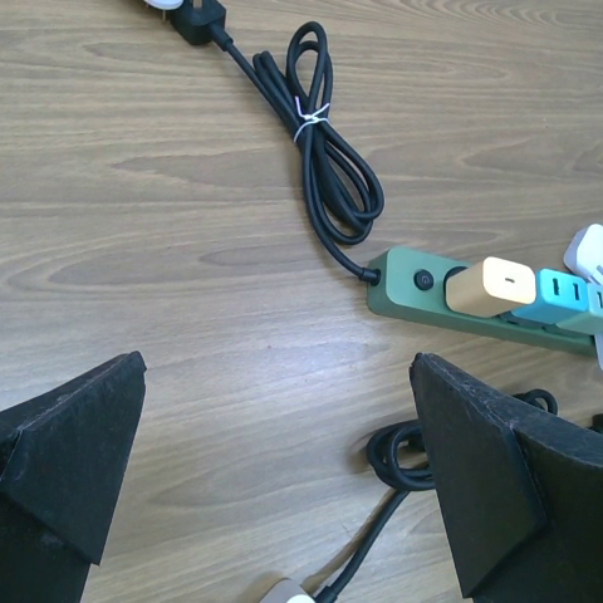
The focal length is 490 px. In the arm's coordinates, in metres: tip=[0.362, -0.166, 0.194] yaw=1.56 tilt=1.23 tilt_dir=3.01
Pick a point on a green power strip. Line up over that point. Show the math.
Green power strip: pixel (396, 298)
Where the gripper would land: (200, 418)
Gap right in the picture ~ 0.127 m
Gap up in the picture ~ 0.084 m
Picture right, in the arm's axes = (cos(yaw), sin(yaw)) = (cos(1.56), sin(1.56)) = (0.011, 1.000)
Picture up, in the arm's axes = (-sin(yaw), cos(yaw)) = (-1.000, 0.011)
Move = gap right * picture right + gap up * picture up = 0.127 * (0.011, 1.000) + 0.084 * (-1.000, 0.011) = (-0.083, 0.128) m
Goal = tip + move = (0.362, -0.166) + (-0.083, 0.128) = (0.279, -0.038) m
Length of the move = sqrt((-0.083)**2 + 0.128**2) = 0.153 m
Lined up before moving (within 0.02 m)? 0.153 >= 0.02, so no
